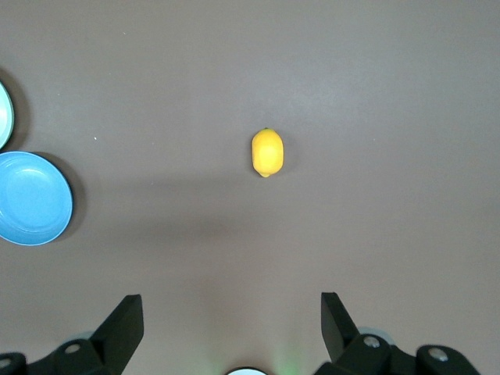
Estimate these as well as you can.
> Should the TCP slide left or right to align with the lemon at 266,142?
Right.
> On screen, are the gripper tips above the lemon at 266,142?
No.
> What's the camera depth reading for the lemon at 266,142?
Roughly 549 millimeters.
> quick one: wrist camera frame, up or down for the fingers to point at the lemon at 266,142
Up.
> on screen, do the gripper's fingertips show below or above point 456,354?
Above.
